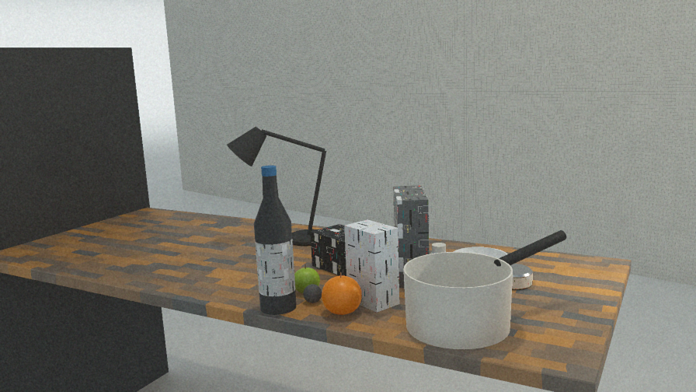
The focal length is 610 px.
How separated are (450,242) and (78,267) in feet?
3.278

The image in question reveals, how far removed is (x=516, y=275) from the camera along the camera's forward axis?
1.311m

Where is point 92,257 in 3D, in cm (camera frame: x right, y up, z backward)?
(-70.6, -17.1, -167.9)

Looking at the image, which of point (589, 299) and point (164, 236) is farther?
point (164, 236)

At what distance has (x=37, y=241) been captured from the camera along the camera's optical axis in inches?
73.51

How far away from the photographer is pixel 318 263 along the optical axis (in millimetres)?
1512

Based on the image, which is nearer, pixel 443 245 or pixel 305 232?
pixel 443 245

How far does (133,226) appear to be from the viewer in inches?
78.59

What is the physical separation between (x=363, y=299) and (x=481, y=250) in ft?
1.291

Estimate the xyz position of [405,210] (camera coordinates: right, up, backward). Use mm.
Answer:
(126, -31, -1322)

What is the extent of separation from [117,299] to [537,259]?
1474mm

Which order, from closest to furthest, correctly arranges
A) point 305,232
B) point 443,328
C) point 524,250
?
1. point 443,328
2. point 524,250
3. point 305,232

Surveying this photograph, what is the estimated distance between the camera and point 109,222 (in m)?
2.072

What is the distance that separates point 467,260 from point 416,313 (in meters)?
0.191

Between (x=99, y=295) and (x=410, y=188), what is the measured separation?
1.268 meters

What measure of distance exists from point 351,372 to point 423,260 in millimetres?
1284

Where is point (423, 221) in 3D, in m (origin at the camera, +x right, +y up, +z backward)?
(0.166, -0.055, -1.327)

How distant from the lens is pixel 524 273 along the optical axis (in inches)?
51.95

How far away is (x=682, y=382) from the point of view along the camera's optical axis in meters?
2.193

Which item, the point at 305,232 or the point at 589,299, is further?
the point at 305,232

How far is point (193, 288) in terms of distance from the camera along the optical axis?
1414 mm

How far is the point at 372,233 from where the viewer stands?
1.201 m

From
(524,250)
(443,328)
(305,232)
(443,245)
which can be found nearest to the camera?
(443,328)
